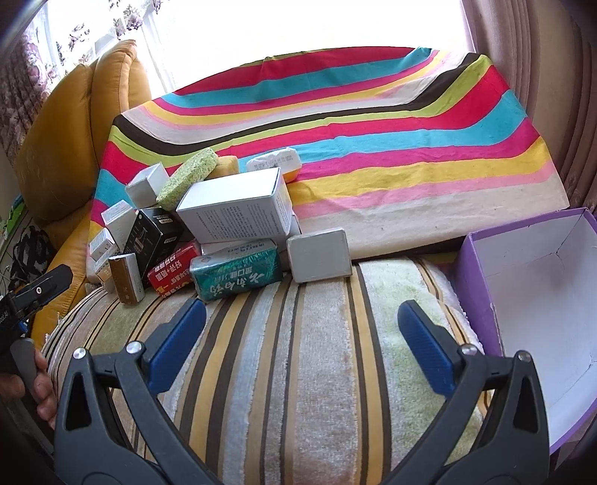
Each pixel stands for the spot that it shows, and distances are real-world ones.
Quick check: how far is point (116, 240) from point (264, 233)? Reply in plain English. 178 millimetres
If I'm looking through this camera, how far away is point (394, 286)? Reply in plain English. Point (394, 286) sits about 146 millimetres away.
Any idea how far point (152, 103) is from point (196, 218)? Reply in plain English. The distance is about 571 millimetres.
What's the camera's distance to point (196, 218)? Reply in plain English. Roughly 167 millimetres.
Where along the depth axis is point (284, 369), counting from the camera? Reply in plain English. About 100 millimetres from the camera.
